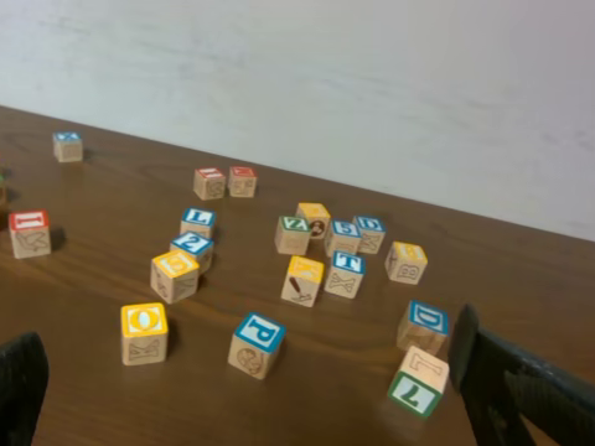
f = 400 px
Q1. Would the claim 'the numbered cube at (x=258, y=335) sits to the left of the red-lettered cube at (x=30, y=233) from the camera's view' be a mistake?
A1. yes

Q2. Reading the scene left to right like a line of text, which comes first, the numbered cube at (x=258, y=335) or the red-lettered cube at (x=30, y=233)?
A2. the red-lettered cube

